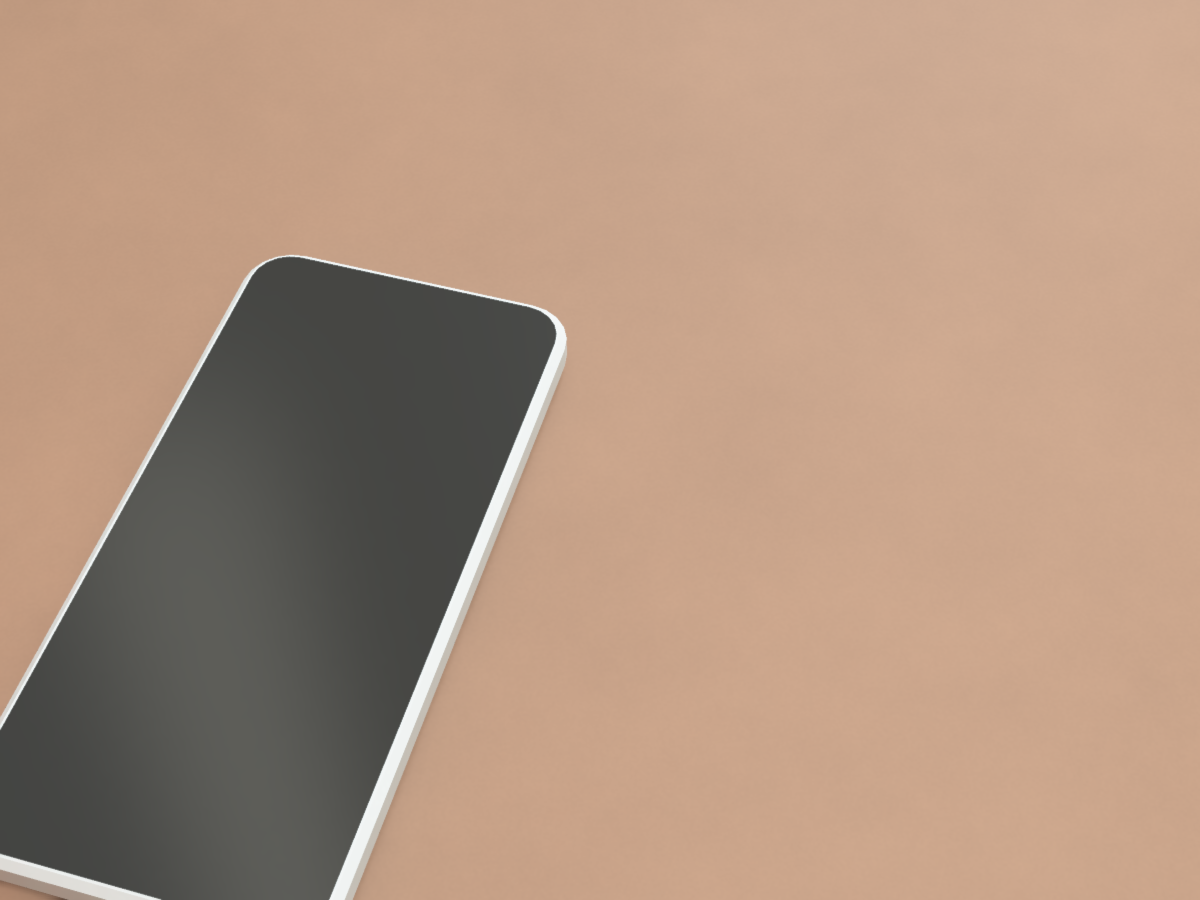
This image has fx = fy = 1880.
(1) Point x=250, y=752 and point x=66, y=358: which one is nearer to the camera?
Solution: point x=250, y=752
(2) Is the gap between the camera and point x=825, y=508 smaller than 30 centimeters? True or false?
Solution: false
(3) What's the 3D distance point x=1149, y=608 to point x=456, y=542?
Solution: 13.4 centimeters
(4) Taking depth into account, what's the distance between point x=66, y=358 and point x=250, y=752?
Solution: 11.2 centimeters
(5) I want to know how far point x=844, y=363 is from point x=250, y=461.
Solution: 12.6 centimeters
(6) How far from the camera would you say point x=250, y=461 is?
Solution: 37.2 centimeters
